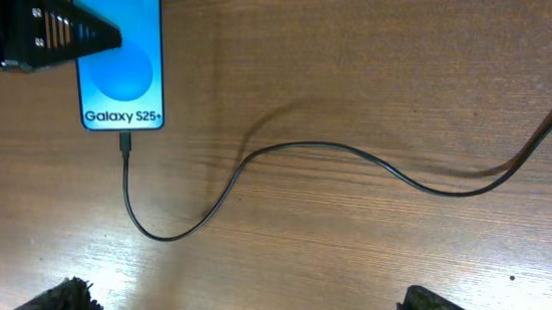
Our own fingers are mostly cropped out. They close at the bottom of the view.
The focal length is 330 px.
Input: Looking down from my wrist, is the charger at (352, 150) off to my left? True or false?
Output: false
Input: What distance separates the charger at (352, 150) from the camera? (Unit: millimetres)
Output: about 315 millimetres
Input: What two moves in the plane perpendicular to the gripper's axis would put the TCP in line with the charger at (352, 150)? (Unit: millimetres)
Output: 99 millimetres to the right; 34 millimetres down
